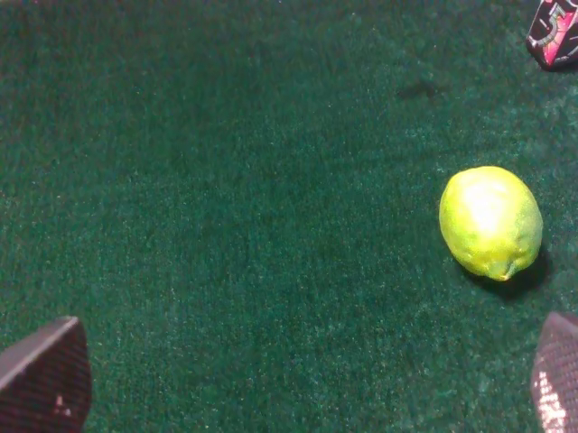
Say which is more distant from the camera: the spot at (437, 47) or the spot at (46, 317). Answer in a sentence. The farther one is the spot at (437, 47).
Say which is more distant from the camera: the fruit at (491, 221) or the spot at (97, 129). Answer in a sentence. The farther one is the spot at (97, 129).
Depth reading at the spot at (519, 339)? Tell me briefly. 366 mm.
